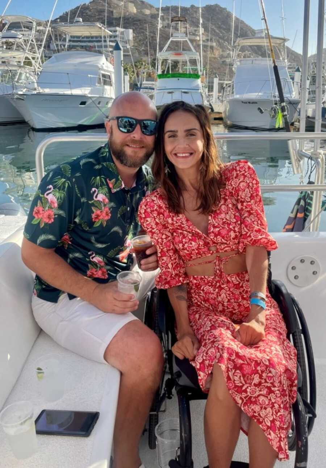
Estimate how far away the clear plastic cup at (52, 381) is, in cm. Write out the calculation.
Edge pixels: (46, 355), (58, 400)
Physical size ≈ 16.6 cm
Size in the image = sqrt((58 - 46)^2 + (400 - 355)^2) = 47 px
Focal length ≈ 390 px
Distance from the camera = focal length * physical size / size in the image = 390 * 16.6 / 47 = 137.7 cm
